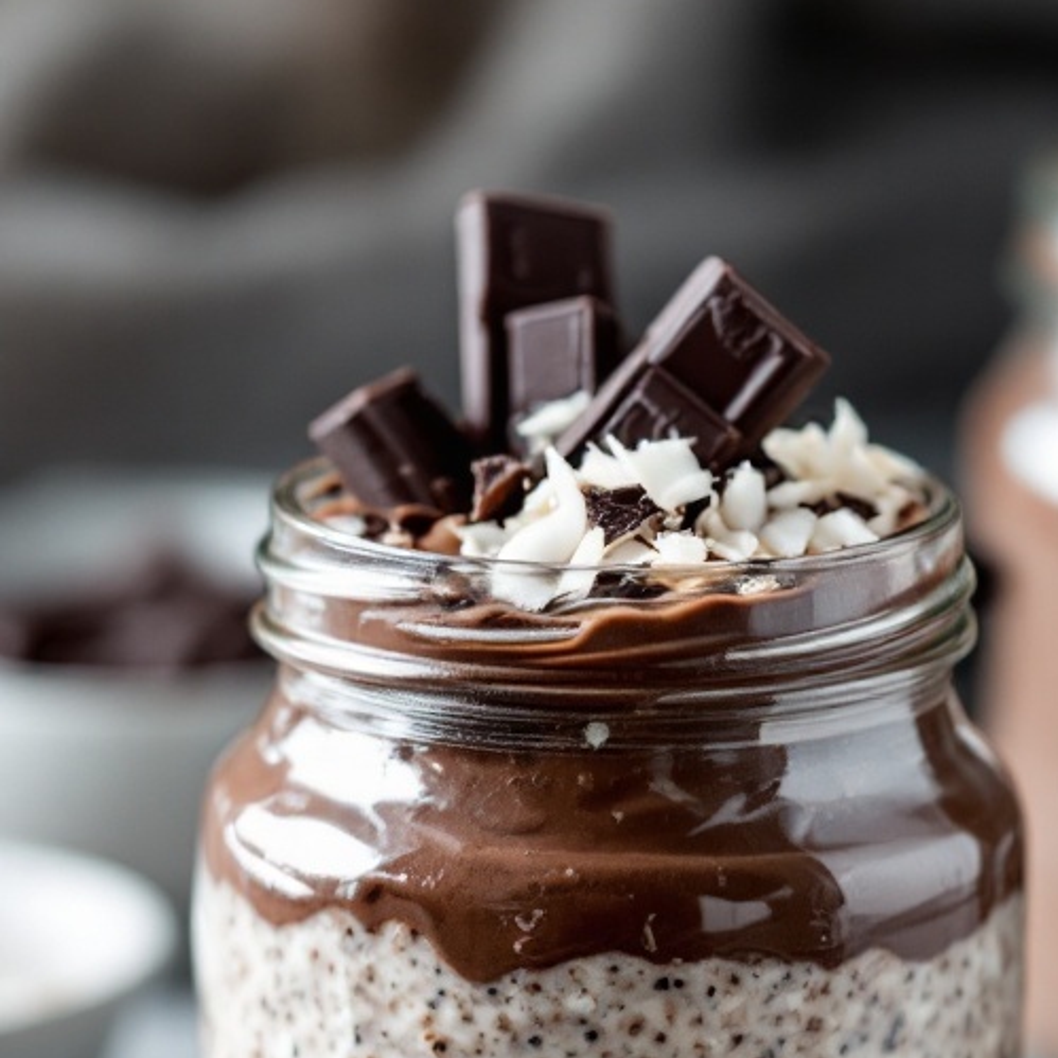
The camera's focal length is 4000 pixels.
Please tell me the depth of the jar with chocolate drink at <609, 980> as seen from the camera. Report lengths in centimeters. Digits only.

32.7

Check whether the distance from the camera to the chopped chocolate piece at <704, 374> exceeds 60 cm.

No

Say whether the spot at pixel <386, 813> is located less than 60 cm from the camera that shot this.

Yes

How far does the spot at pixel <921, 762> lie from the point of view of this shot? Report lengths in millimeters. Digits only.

346

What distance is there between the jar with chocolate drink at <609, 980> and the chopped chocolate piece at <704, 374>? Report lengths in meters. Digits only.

0.054

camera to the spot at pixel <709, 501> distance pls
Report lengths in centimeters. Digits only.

33.5

